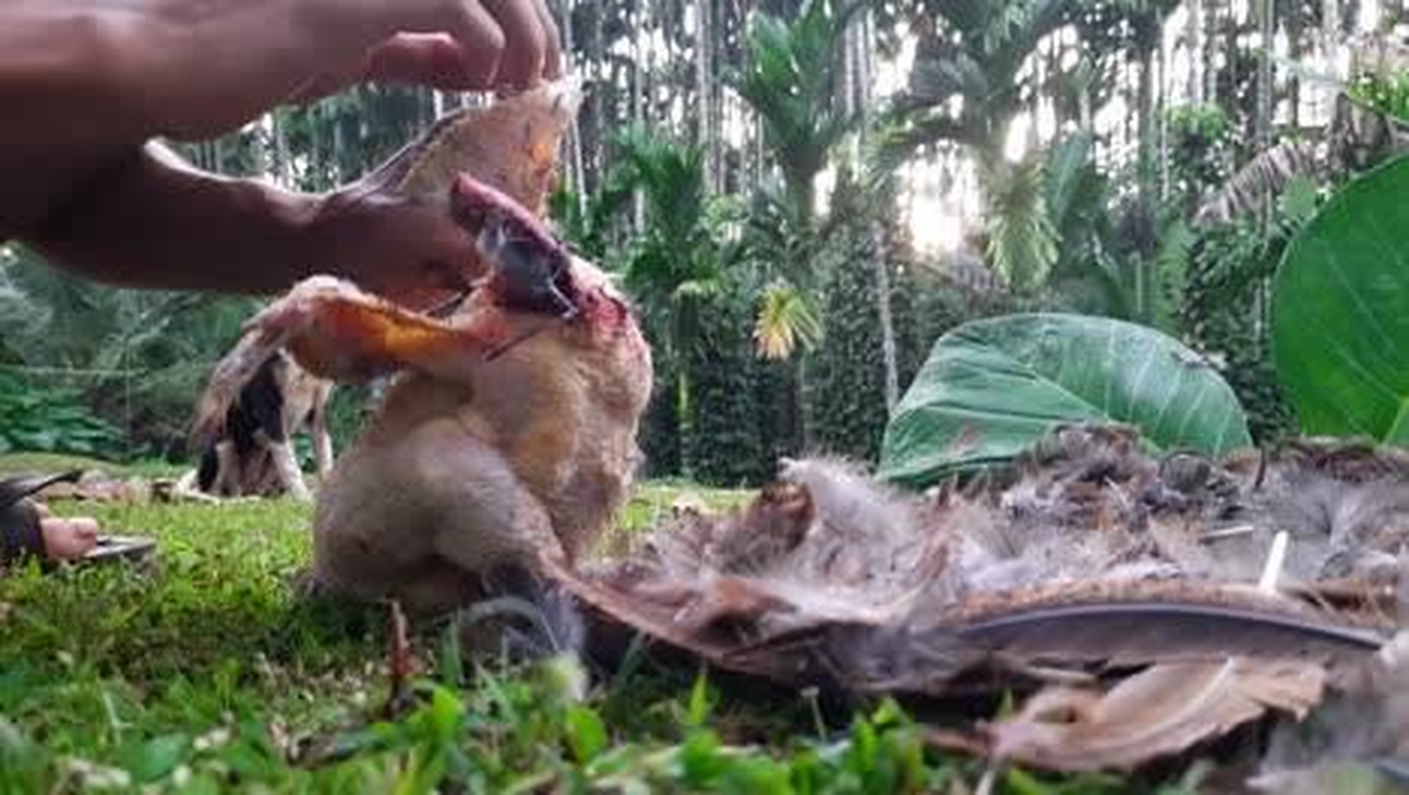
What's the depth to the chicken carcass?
5.2ft.
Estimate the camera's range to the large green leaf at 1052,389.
7.2ft.
